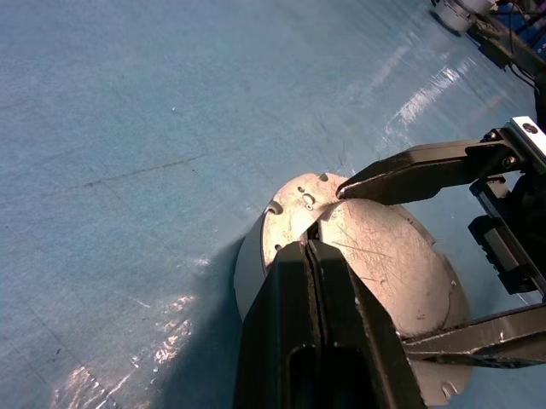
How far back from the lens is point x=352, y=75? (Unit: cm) I'd estimate 32.6 centimetres.
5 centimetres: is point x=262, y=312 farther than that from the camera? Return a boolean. true
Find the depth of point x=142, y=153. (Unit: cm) Somewhere near 16.0 centimetres.
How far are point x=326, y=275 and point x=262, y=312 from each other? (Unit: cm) Around 1.6 centimetres, point to point.
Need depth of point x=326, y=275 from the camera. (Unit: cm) Point x=326, y=275 sits about 7.5 centimetres away.
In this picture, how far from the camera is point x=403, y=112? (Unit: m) Approximately 0.339 metres.
